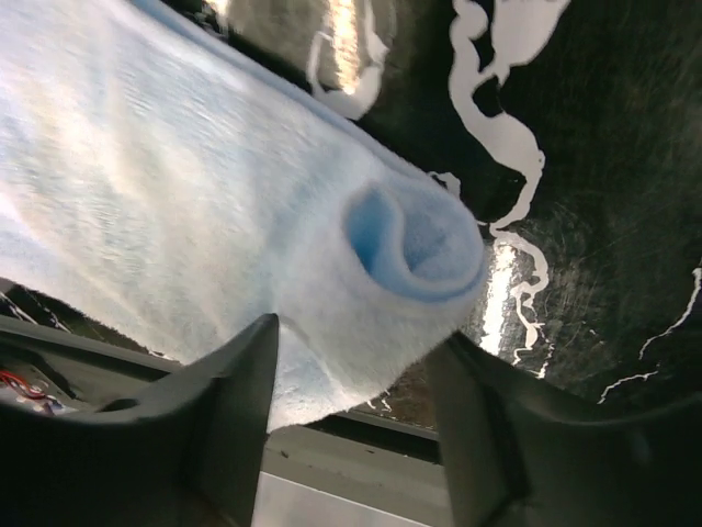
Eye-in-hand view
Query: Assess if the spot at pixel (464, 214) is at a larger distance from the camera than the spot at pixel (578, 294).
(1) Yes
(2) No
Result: 2
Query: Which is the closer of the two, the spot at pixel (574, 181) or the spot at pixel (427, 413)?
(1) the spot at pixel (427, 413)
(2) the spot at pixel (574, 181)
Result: 2
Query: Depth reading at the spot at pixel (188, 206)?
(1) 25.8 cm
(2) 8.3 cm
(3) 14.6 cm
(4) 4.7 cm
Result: 3
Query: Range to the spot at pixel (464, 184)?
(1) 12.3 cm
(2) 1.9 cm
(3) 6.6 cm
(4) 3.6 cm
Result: 1
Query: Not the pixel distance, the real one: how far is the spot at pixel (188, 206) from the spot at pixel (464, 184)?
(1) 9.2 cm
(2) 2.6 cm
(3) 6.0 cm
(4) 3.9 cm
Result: 1
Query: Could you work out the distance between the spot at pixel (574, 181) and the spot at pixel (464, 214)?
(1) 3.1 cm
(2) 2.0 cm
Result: 1
